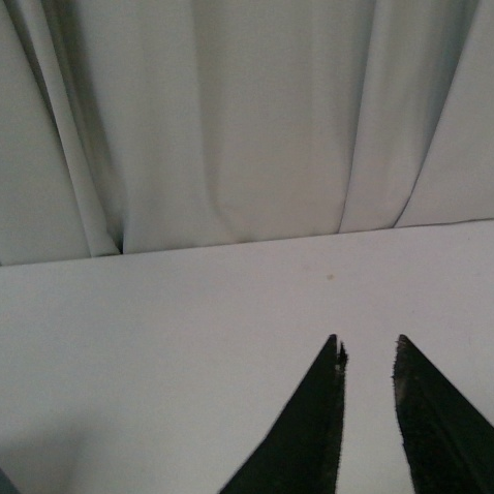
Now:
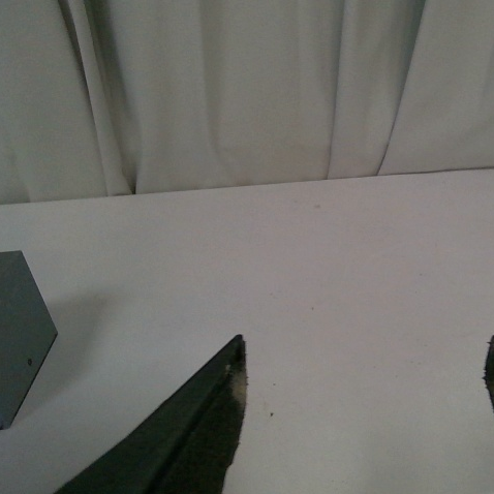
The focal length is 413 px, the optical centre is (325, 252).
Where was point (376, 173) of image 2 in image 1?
[394, 225]
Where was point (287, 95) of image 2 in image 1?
[298, 149]
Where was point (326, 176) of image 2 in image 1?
[337, 230]
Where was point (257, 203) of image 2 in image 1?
[262, 269]
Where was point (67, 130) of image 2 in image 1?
[41, 192]
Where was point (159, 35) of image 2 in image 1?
[148, 88]
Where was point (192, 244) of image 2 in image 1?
[187, 335]
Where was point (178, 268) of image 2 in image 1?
[170, 375]
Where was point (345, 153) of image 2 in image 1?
[361, 208]
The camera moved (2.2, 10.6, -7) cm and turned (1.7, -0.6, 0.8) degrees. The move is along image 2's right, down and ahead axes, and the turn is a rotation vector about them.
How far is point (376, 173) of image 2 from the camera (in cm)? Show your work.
In image 1: (394, 225)
Lens distortion: small
With the camera's turn undone = (394, 225) rotated by (-1.7, 0.6, -0.8) degrees = (398, 236)
Disparity in y = 236 - 173 = 63 px
Pixels from centre = 236 - 252 = -16 px
Depth = (focal length × move down - pixels from centre × move ahead) / disparity = (413 × 10.6 - (-16) × (-7)) / 63 = (4377.8 - 112) / 63 = 4265.8 / 63 = 67.7 cm
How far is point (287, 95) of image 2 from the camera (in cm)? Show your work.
In image 1: (298, 149)
Lens distortion: small
With the camera's turn undone = (298, 149) rotated by (-1.7, 0.6, -0.8) degrees = (301, 162)
Disparity in y = 162 - 95 = 67 px
Pixels from centre = 162 - 252 = -90 px
Depth = (focal length × move down - pixels from centre × move ahead) / disparity = (413 × 10.6 - (-90) × (-7)) / 67 = (4377.8 - 630) / 67 = 3747.8 / 67 = 55.9 cm
